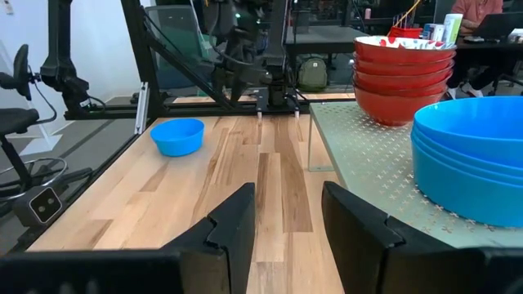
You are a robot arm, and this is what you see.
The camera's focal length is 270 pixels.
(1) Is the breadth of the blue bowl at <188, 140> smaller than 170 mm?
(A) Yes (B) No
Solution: A
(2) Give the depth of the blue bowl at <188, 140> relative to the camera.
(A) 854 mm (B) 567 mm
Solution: B
